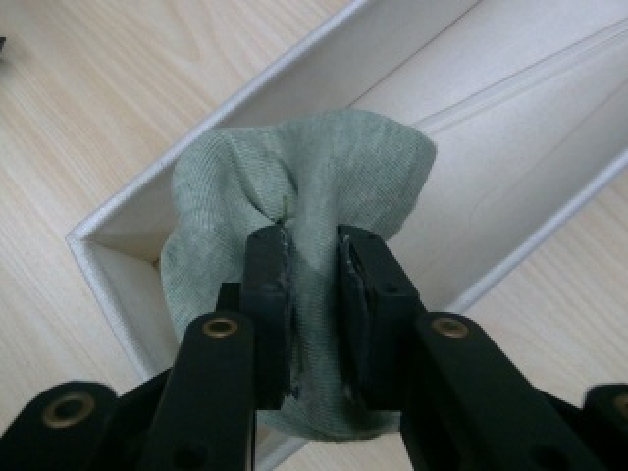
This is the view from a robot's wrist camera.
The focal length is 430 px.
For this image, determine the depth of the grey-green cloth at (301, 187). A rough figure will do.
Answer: 11 cm
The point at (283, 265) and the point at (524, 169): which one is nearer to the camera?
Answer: the point at (283, 265)
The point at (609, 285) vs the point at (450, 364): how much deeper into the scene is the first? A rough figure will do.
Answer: 19 cm
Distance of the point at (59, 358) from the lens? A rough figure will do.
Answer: 22 cm
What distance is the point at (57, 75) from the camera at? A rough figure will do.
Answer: 25 cm
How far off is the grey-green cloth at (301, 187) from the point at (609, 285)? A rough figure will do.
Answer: 22 cm
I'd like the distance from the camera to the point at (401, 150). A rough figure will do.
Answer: 12 cm
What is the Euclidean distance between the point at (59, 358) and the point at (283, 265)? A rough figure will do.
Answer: 20 cm
